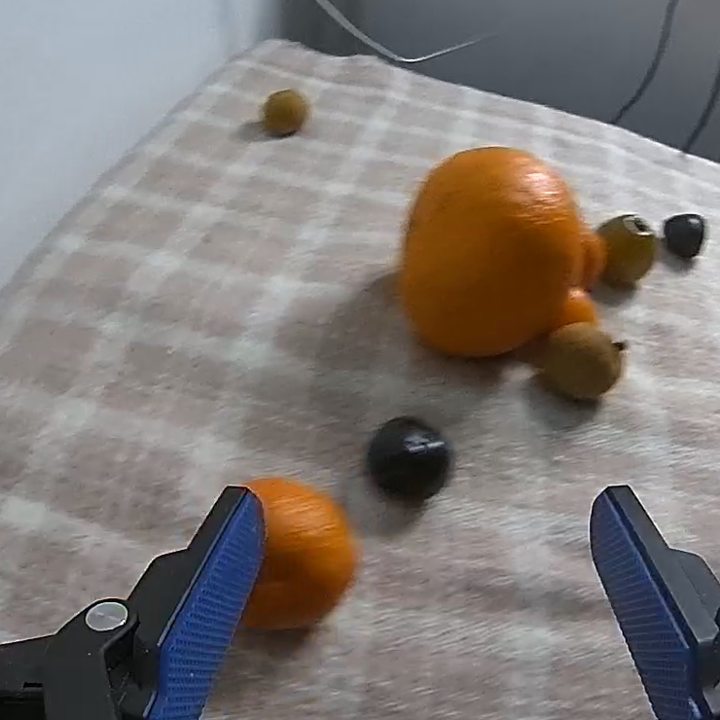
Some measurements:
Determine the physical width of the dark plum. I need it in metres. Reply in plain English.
Around 0.025 m across.

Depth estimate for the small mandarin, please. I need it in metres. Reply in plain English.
0.124 m from the camera.

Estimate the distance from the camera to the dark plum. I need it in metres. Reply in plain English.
It's roughly 0.162 m from the lens.

